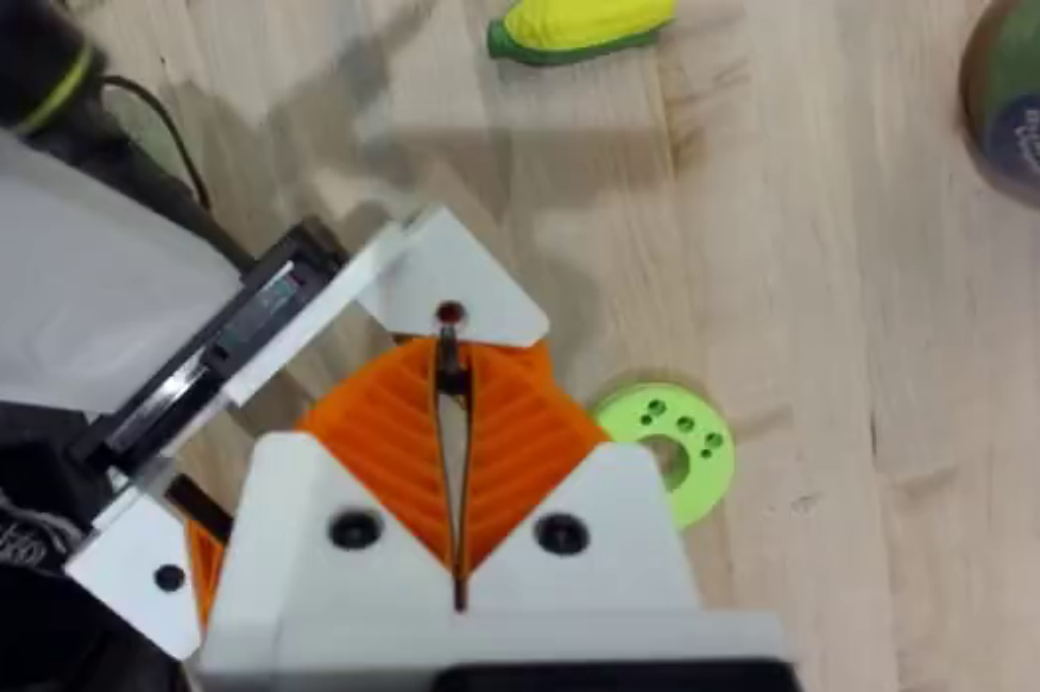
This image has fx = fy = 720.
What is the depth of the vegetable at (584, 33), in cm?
35.6
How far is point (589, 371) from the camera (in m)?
0.413
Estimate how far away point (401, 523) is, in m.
0.145
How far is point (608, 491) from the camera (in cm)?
14.8
